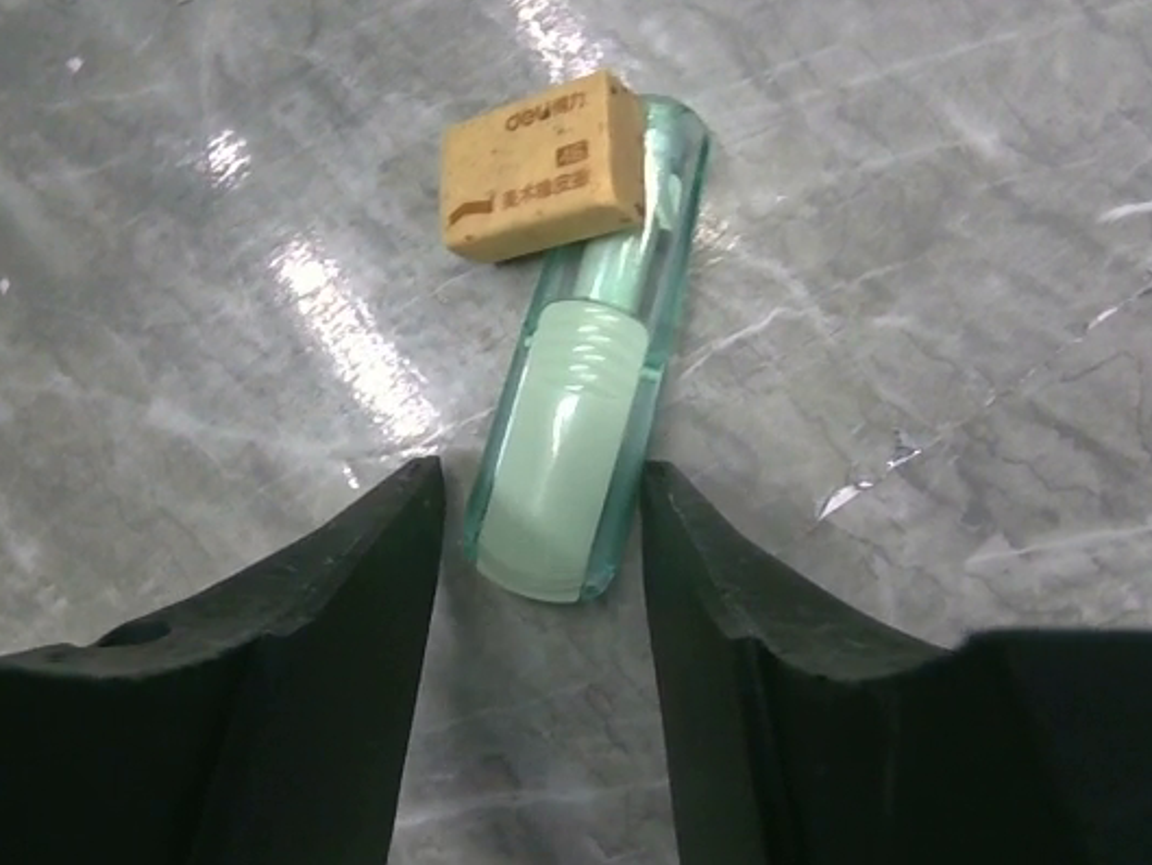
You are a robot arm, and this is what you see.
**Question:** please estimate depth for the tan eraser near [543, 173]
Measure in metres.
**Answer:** 0.131m, roughly.

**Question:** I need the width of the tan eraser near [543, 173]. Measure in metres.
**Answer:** Around 0.023m, I'd say.

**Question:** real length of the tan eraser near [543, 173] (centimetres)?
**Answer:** 3.4cm, roughly.

